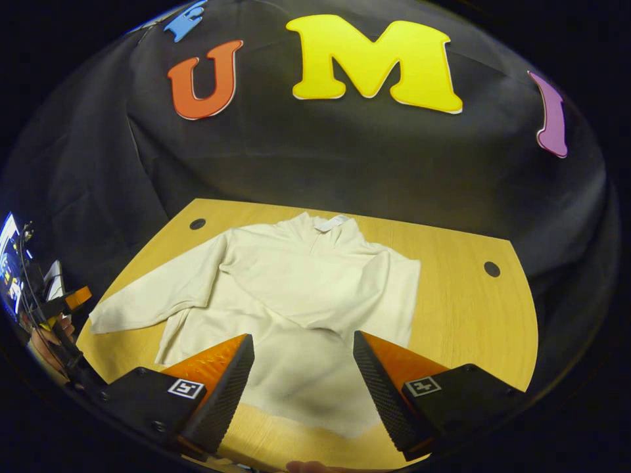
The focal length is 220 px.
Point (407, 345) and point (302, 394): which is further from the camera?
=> Point (407, 345)
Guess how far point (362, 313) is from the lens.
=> 0.309 metres
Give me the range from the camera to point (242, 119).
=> 0.453 metres
